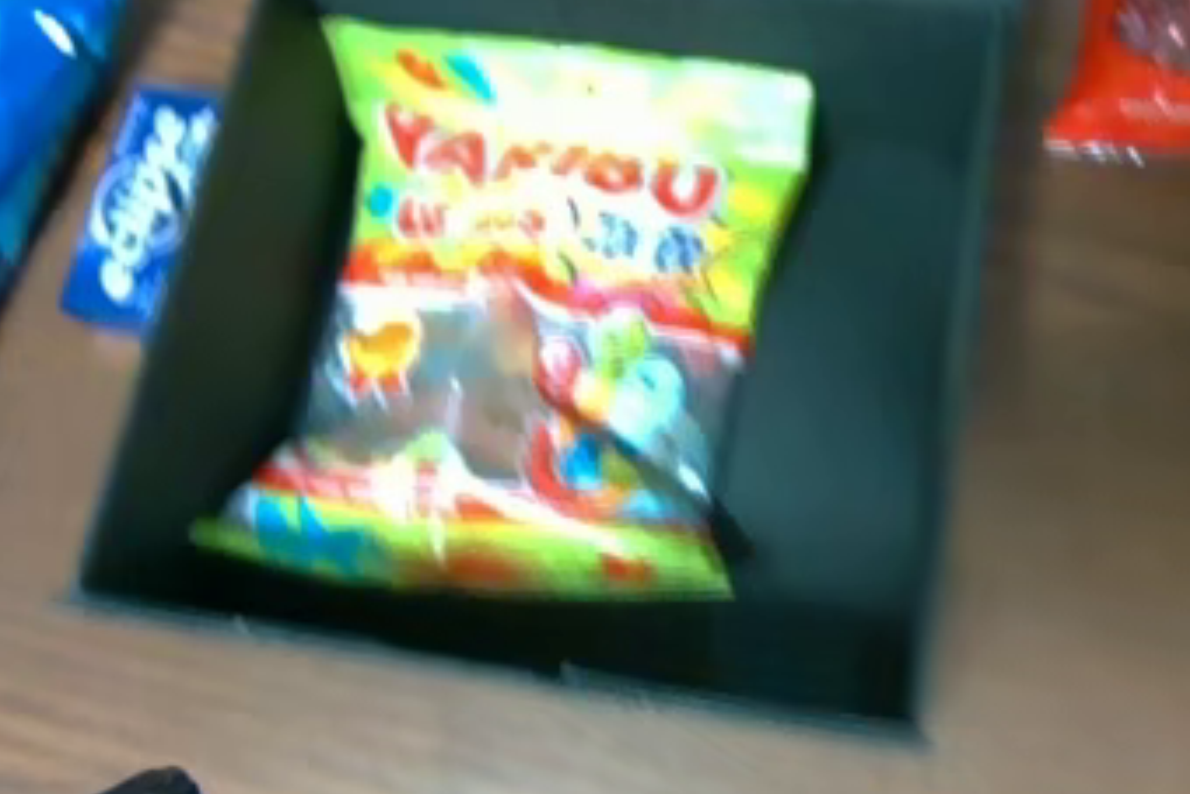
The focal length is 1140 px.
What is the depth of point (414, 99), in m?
0.34
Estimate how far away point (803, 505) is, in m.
0.33
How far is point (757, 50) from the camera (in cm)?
31.0
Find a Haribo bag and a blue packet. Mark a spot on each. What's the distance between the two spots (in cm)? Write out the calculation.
Haribo bag: at (582, 169), depth ≈ 32.7 cm
Blue packet: at (145, 190), depth ≈ 34.7 cm
Difference in the image plane ≈ 13.7 cm
Depth difference = 34.7 − 32.7 = 2.0 cm
Total distance = √(difference in the image plane² + depth difference²) = √(13.7² + 2.0²) = 13.8 cm
